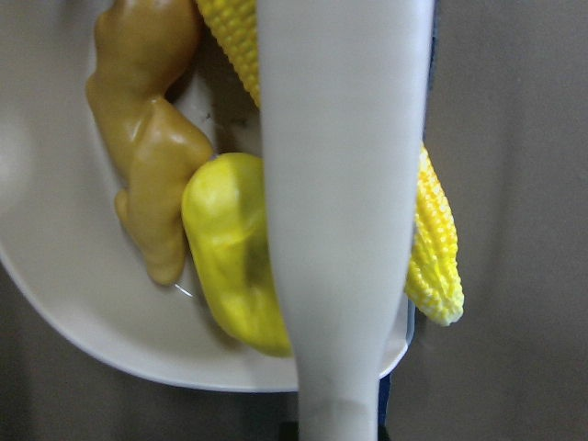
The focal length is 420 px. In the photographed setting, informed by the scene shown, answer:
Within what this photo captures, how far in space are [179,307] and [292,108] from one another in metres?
0.16

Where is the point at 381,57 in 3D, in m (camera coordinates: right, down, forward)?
(0.017, -0.032, 0.085)

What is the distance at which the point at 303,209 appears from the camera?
3.76 inches

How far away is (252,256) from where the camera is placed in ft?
0.54

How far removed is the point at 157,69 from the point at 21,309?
171 mm

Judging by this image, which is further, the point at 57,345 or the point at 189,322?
the point at 57,345

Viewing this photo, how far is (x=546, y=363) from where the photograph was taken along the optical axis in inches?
8.36

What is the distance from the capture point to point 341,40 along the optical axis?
0.279ft

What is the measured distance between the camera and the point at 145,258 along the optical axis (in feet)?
0.69

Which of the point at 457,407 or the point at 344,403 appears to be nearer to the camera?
the point at 344,403

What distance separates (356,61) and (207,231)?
0.10m

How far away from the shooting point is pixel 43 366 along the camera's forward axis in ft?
0.84

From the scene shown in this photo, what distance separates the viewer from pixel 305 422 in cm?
11.2

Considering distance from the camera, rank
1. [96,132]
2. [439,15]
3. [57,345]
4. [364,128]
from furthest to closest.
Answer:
[57,345], [96,132], [439,15], [364,128]

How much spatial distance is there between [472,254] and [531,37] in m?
0.10

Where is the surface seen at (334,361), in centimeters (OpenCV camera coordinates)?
(1.0, 3.4, 10.2)

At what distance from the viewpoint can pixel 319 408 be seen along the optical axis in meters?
0.11

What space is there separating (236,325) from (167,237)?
0.06m

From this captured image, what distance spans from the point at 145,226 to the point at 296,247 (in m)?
0.12

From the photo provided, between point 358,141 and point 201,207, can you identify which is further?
point 201,207

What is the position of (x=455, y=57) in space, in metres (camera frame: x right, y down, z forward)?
(0.070, -0.071, 0.186)

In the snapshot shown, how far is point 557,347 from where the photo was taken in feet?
0.69

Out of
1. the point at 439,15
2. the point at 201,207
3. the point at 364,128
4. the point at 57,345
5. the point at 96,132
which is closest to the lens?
the point at 364,128
